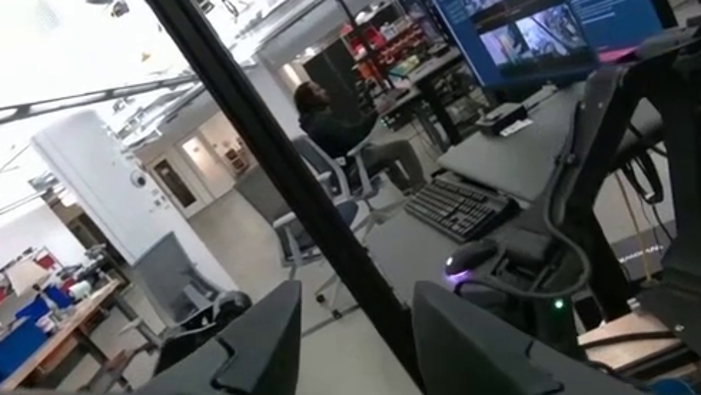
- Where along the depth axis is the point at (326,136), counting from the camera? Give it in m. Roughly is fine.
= 4.1
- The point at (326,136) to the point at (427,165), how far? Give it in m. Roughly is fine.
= 0.9
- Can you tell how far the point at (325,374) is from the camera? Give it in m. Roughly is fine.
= 2.8
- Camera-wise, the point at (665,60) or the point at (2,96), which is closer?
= point at (665,60)
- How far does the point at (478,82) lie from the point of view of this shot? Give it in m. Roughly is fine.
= 1.5
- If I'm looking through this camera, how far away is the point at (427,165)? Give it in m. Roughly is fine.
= 4.2
